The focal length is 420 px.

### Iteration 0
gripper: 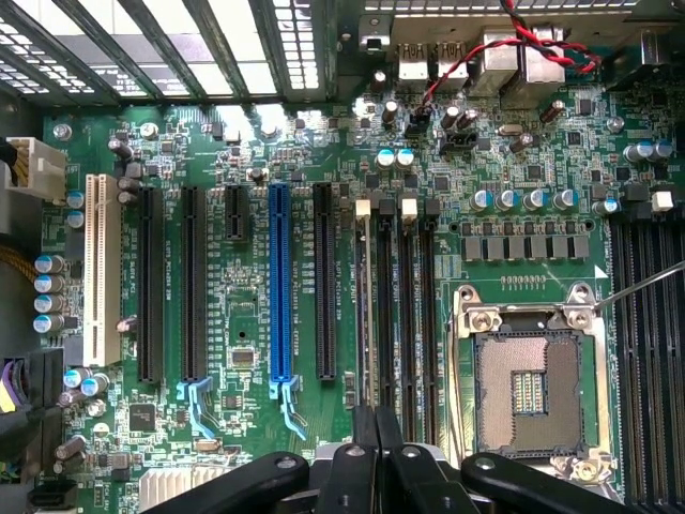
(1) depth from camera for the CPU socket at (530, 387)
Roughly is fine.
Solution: 20 centimetres or so.

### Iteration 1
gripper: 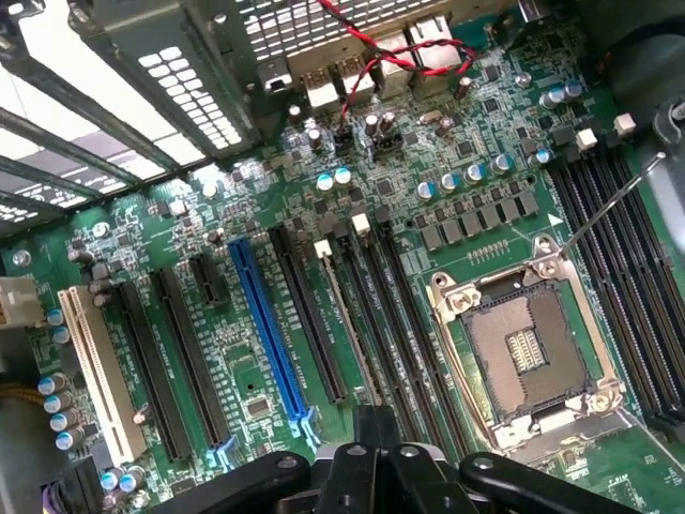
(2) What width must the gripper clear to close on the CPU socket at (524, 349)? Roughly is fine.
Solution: About 8 centimetres across.
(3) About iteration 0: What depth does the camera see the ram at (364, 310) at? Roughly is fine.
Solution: 20 centimetres from the camera.
